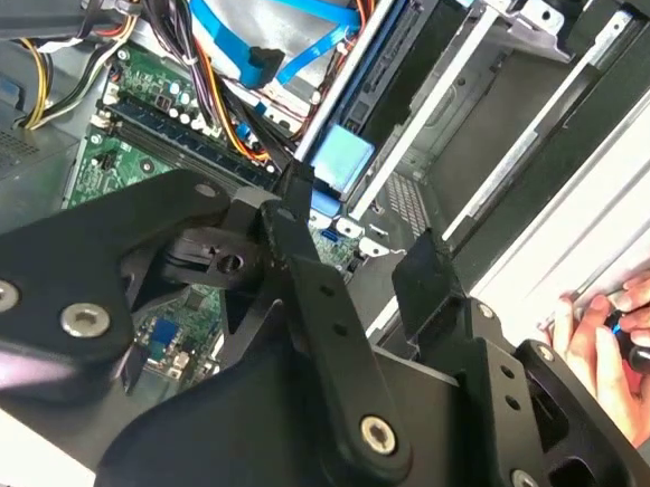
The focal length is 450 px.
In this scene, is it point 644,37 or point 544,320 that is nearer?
point 644,37

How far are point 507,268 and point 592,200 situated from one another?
91 mm

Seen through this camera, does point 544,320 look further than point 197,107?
Yes

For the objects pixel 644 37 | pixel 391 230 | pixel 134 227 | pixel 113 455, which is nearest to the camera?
pixel 113 455

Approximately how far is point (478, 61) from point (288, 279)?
295mm

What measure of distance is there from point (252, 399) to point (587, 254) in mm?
409

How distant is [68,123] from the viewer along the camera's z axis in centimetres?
36.1

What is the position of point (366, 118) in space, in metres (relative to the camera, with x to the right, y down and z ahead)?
(0.019, -0.056, 0.200)

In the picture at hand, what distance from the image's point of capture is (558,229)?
383 mm

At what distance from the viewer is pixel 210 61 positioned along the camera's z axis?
286 mm

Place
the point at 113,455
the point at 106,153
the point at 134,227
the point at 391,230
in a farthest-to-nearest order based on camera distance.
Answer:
the point at 106,153 → the point at 391,230 → the point at 134,227 → the point at 113,455

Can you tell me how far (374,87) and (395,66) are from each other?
1.2 cm

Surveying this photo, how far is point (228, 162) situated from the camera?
1.129 ft

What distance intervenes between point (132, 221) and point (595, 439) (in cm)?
10.7

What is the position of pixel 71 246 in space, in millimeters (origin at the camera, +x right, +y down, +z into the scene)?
(-43, 0, 75)

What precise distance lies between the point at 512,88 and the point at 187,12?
0.655 feet

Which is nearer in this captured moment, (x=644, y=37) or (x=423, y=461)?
(x=423, y=461)

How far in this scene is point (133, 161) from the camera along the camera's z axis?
0.363 metres

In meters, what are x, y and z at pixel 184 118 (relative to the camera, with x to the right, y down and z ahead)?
(-0.105, -0.093, 0.332)

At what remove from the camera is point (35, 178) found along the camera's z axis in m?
0.329

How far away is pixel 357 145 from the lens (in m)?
0.201

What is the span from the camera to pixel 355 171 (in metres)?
0.206

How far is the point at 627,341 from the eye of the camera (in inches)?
15.04
